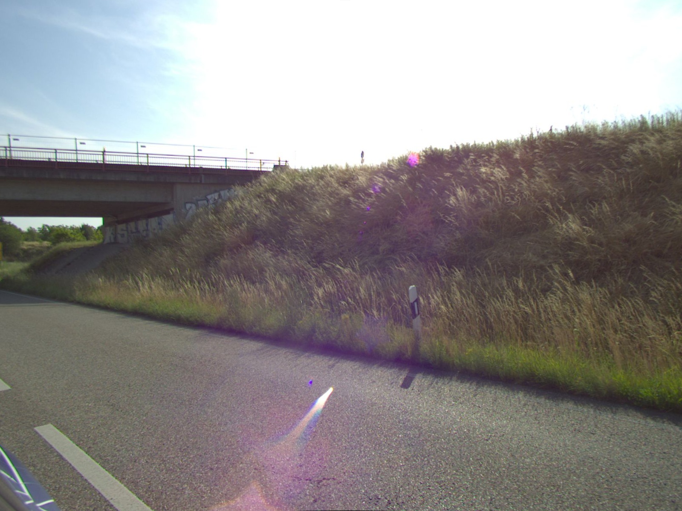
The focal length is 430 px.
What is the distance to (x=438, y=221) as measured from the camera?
1296 cm

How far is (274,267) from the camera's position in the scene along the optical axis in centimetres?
1416

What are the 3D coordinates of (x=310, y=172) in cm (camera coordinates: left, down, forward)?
(156, -425, 2231)

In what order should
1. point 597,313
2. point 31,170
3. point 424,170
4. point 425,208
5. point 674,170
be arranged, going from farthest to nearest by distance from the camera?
point 31,170 > point 424,170 > point 425,208 > point 674,170 > point 597,313

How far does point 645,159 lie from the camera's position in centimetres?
1052

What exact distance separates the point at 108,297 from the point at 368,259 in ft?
29.8

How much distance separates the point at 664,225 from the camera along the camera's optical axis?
8559 mm

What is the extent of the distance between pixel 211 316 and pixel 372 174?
10659 mm

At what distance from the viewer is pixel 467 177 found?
1461 cm

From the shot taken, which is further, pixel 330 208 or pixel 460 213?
pixel 330 208

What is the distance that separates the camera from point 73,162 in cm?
2618

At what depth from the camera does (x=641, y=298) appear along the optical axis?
7299 mm

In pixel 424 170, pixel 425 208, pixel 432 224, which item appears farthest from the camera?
pixel 424 170

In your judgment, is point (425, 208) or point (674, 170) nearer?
point (674, 170)

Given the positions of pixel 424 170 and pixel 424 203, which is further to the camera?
pixel 424 170

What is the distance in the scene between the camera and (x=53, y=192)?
26818 millimetres

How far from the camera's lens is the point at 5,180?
25905mm

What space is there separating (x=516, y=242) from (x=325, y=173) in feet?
44.0

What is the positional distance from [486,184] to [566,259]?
216 inches

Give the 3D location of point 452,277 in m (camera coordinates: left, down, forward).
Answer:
(-2.75, 0.52, 10.48)

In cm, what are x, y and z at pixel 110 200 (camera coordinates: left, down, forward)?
(1490, -348, 2778)

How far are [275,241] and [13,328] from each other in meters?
9.15

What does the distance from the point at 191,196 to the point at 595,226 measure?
2476cm
